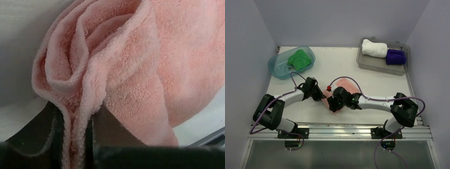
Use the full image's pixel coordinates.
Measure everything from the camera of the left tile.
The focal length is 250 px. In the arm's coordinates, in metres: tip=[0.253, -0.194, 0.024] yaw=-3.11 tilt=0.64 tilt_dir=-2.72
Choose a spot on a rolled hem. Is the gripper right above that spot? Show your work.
Rolled hem: pixel (79, 104)
Where the gripper would land: (67, 74)
Error right in the image ≈ -0.019 m, after correcting for the viewing angle (in raw pixels, the point is right of the landing spot)
Error up in the image ≈ 0.025 m, after correcting for the viewing angle (in raw pixels, the point is below the landing spot)
Image right, in the arm's axes = (cos(yaw), sin(yaw)) = (cos(-3.11), sin(-3.11)) = (-1.000, -0.032)
Image up, in the arm's axes = (-sin(yaw), cos(yaw)) = (0.032, -1.000)
Move = error right * image right + error up * image up = -0.019 * (-1.000, -0.032) + 0.025 * (0.032, -1.000) = (0.020, -0.024) m
New position = tip + move = (0.253, -0.194) + (0.020, -0.024) = (0.273, -0.218) m
Length of the move = sqrt(0.020^2 + (-0.024)^2) = 0.031 m
Lined up (within 0.02 m)? 0.031 >= 0.02, so no
